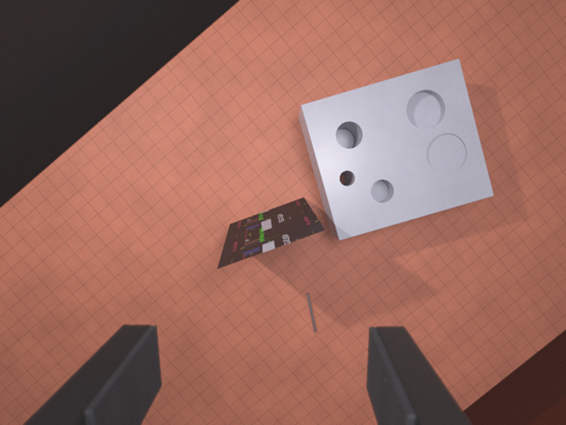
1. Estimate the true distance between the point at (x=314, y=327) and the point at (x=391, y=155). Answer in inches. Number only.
10.7
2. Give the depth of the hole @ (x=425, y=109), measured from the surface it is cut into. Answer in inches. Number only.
0.5
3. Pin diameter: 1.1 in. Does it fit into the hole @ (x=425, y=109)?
yep
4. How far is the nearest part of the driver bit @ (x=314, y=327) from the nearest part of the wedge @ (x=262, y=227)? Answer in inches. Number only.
4.1
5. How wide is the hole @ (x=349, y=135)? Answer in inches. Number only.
1.3
